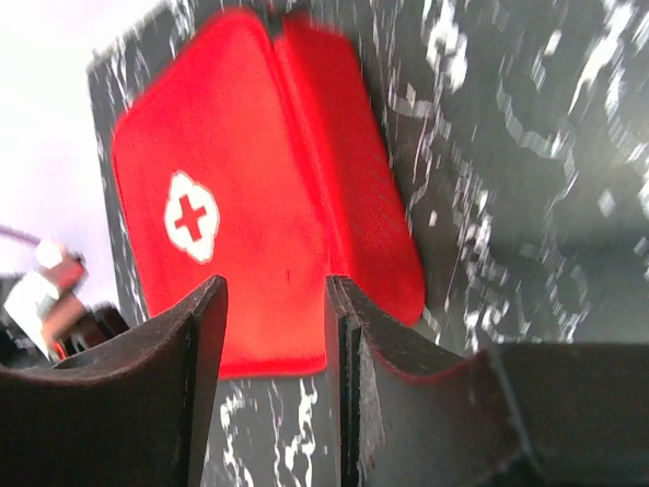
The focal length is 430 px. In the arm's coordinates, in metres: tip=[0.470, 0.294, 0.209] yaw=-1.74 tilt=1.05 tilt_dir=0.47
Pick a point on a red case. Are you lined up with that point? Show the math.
Red case: pixel (253, 174)
Spot straight below the gripper: (485, 239)
Gap right in the image ≈ -0.117 m
Gap up in the image ≈ 0.041 m
Image right, in the arm's axes = (cos(yaw), sin(yaw)) = (cos(-1.74), sin(-1.74)) = (-0.168, -0.986)
Image up, in the arm's axes = (-sin(yaw), cos(yaw)) = (0.986, -0.168)
Move = gap right · image right + gap up · image up = -0.117 · (-0.168, -0.986) + 0.041 · (0.986, -0.168) = (0.060, 0.108) m
Goal = tip + move = (0.470, 0.294) + (0.060, 0.108) = (0.530, 0.402) m
Distance to move = √(0.060² + 0.108²) = 0.124 m
Lined up (within 0.02 m)? 0.124 ≥ 0.02, so no
